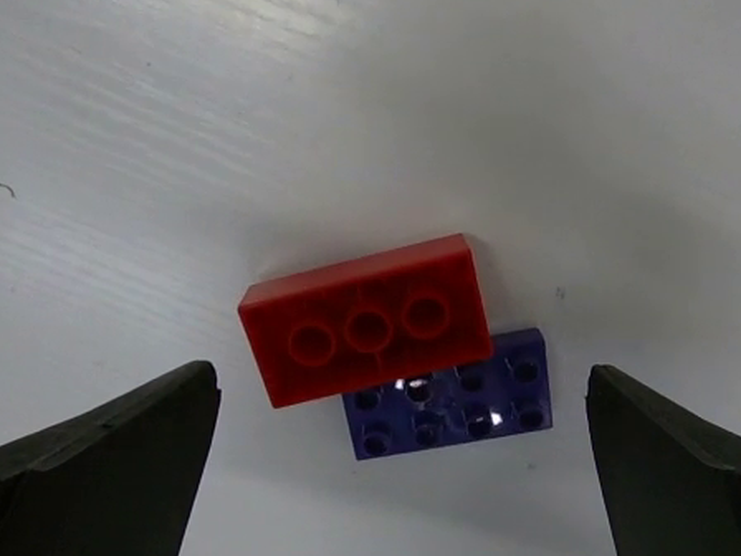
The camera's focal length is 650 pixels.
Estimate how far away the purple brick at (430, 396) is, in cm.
19.6
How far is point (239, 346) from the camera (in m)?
0.197
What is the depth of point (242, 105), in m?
0.173
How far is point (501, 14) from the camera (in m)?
0.170
